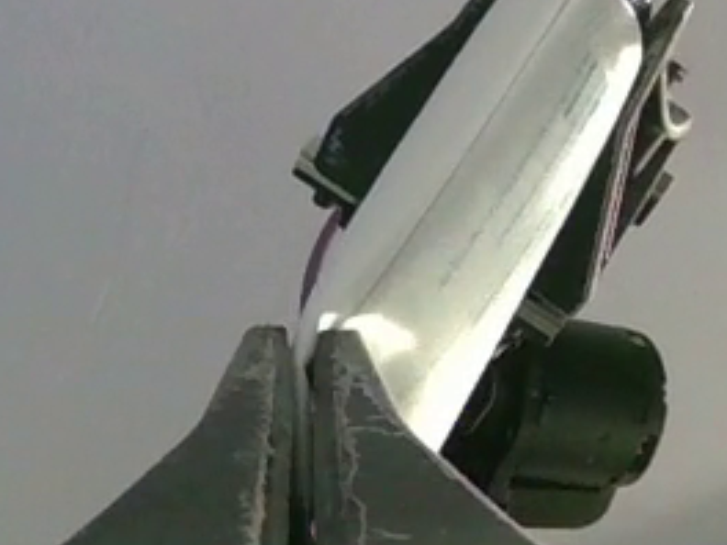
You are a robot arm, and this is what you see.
pixel (246, 81) depth value = 706 millimeters
depth reading for pixel (430, 238) = 180 millimeters
pixel (645, 524) camera distance = 852 millimeters
camera-to-pixel (117, 218) distance = 718 millimeters
distant one of pixel (386, 6), pixel (378, 323) = pixel (386, 6)
